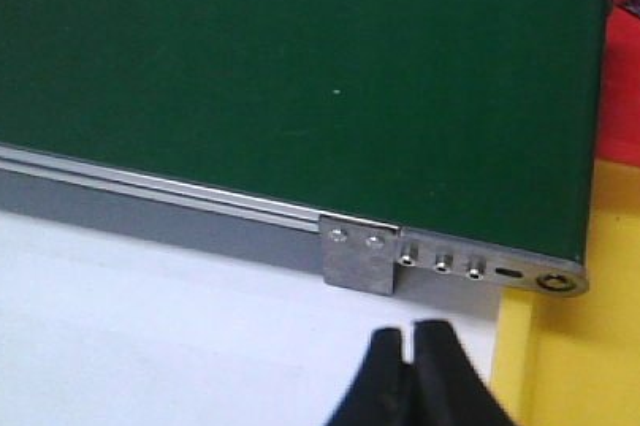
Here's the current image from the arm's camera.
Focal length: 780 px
Question: From the jaws, how far left or right is the metal bracket seen at (358, 247)? No need to be exact. Spell it out.
Answer: Left by one inch

